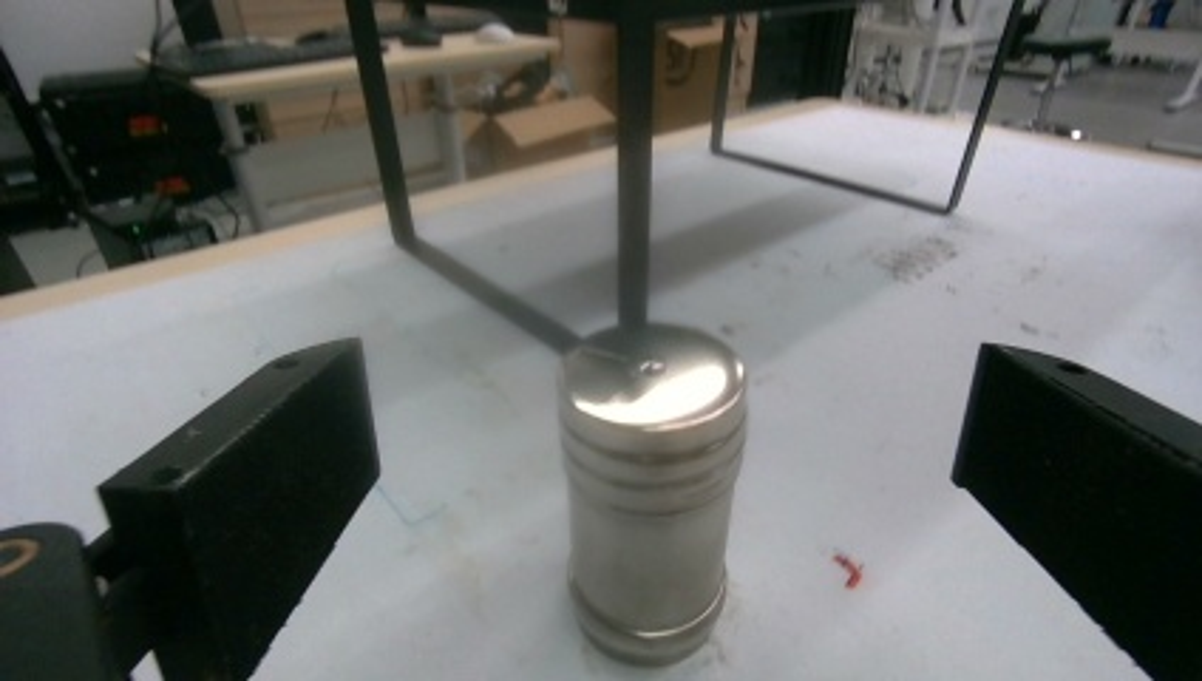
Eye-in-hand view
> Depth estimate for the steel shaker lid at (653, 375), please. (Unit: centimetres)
12.9
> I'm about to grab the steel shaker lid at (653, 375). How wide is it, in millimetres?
37
